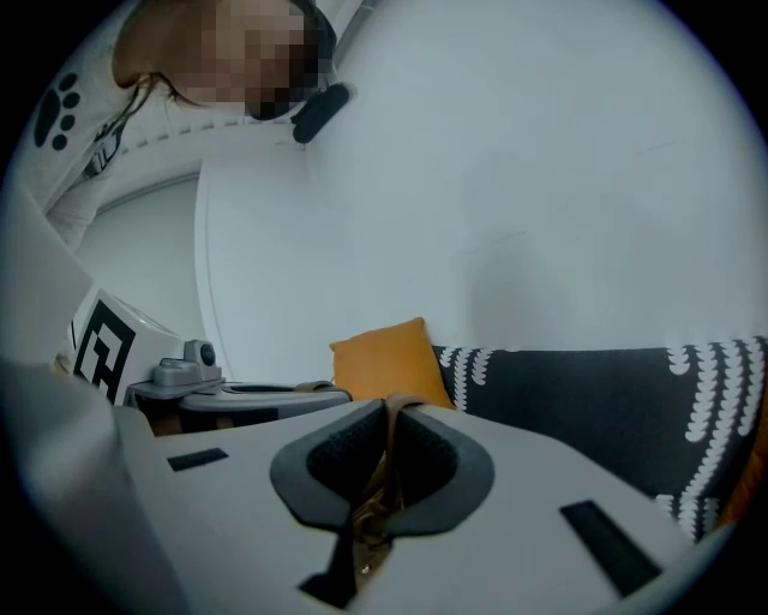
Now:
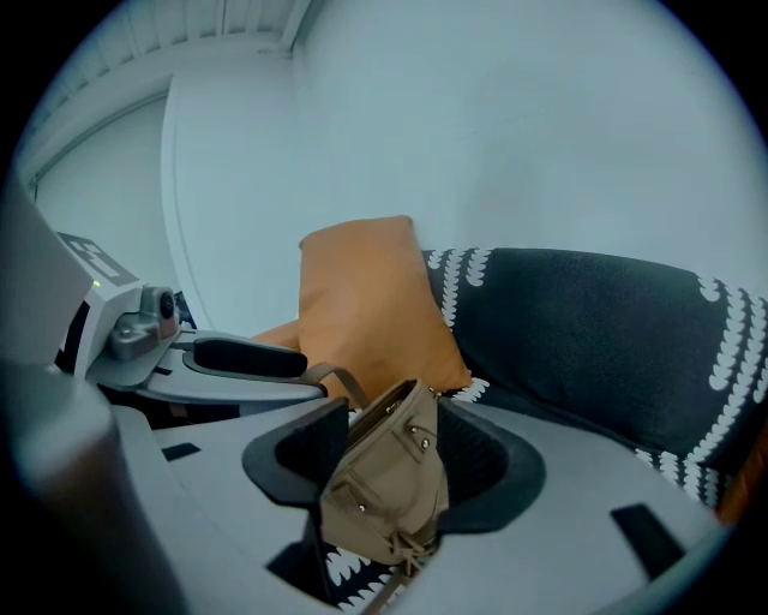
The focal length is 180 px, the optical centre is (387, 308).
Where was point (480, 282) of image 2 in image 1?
[483, 382]
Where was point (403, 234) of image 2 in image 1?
[418, 337]
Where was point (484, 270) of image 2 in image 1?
[485, 372]
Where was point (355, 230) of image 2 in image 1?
[378, 337]
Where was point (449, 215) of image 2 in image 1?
[455, 319]
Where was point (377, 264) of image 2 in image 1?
[398, 371]
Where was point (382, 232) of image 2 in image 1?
[400, 338]
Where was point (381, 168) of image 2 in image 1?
[393, 272]
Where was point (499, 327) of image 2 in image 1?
[502, 418]
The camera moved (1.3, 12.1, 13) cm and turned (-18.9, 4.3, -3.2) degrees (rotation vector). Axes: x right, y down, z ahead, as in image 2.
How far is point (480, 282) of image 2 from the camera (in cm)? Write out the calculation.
In image 1: (483, 382)
Lens distortion: too large to triangulate
Estimated depth ~ 39.7 cm
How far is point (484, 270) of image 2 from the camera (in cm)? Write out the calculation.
In image 1: (485, 372)
Lens distortion: too large to triangulate
Estimated depth ~ 39.0 cm
